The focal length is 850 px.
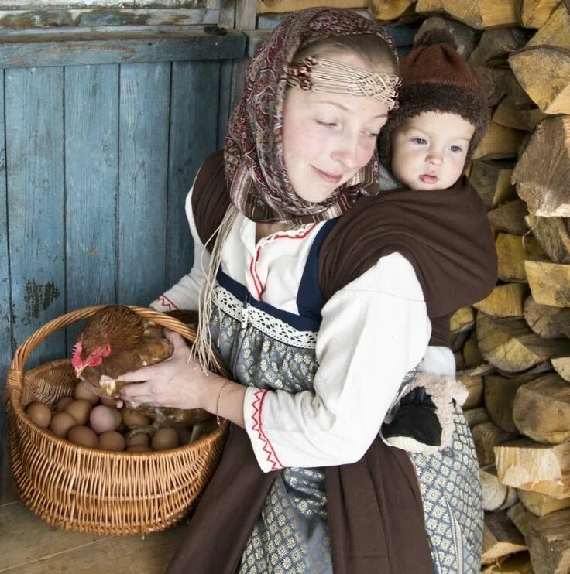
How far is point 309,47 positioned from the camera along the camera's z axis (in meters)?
1.57

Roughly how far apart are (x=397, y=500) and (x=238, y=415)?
0.36m

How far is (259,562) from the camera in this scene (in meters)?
1.70

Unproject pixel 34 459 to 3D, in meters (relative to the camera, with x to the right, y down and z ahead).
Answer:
(-0.52, 0.36, 1.76)

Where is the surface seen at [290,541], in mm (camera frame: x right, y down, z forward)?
(11, 501, 1668)

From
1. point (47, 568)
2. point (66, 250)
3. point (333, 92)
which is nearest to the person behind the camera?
point (333, 92)

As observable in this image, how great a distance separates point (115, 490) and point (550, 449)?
98 centimetres

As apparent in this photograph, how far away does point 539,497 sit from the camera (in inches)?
80.9

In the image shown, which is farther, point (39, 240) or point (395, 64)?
point (39, 240)

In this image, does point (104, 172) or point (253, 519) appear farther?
point (104, 172)

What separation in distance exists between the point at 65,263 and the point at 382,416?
100cm

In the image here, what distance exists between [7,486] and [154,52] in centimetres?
114

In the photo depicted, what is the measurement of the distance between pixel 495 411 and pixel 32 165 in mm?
1305

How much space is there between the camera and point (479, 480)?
187cm

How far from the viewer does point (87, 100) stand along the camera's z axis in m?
2.07

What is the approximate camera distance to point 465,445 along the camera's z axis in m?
1.83

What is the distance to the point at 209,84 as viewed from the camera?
223 cm

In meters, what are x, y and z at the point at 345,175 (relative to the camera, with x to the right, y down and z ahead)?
(0.12, -0.22, 1.64)

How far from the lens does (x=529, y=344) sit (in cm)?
201

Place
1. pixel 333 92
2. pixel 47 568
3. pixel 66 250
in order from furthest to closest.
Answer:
1. pixel 66 250
2. pixel 47 568
3. pixel 333 92

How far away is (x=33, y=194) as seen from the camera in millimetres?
2086

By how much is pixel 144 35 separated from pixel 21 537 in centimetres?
123

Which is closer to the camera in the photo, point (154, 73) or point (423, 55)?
point (423, 55)
